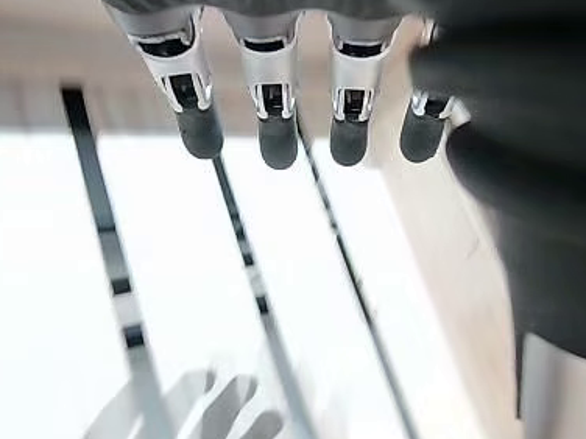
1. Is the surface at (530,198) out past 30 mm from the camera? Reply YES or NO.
YES
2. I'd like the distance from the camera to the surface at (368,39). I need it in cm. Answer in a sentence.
From where the picture was taken, the surface at (368,39) is about 13.1 cm away.
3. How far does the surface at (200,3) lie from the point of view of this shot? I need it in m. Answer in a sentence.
Relative to the camera, the surface at (200,3) sits at a depth of 0.085 m.
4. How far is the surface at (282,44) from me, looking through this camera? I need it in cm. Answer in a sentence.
The distance from the camera to the surface at (282,44) is 14.1 cm.
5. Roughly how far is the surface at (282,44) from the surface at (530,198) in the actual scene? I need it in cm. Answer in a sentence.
Measured in 3D, the distance from the surface at (282,44) to the surface at (530,198) is 9.8 cm.
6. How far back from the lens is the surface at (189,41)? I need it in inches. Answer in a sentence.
The surface at (189,41) appears at a camera distance of 4.6 in.
